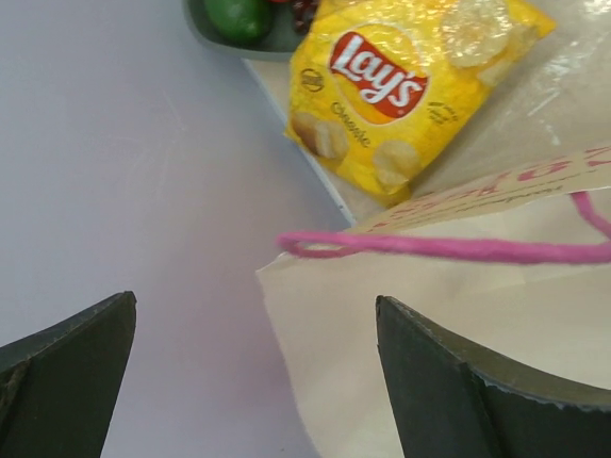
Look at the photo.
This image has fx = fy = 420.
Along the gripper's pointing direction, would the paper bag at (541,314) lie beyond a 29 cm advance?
no
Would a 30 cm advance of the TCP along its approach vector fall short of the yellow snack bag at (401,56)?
no
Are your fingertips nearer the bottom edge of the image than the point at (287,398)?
No.
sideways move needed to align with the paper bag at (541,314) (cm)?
Roughly 25.5 cm to the right for the paper bag at (541,314).
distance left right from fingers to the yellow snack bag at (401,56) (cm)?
10.7 cm to the right, approximately.
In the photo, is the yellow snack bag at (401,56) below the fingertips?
No.
